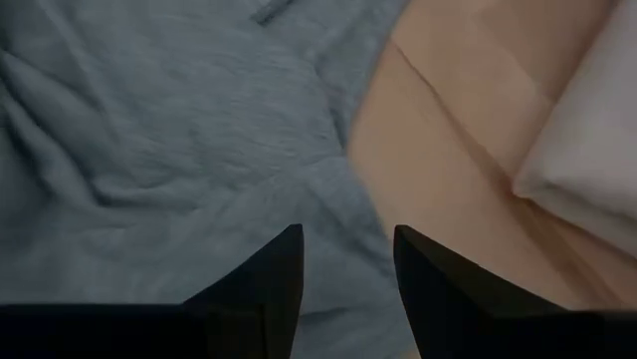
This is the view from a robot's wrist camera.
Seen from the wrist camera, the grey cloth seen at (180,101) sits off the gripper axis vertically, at 0.035 metres up.
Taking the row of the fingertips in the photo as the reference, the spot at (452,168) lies above it.
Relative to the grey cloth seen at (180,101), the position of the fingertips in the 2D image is lower.
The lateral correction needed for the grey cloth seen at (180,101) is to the left.
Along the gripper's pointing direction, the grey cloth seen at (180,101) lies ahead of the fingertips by 0.083 metres.
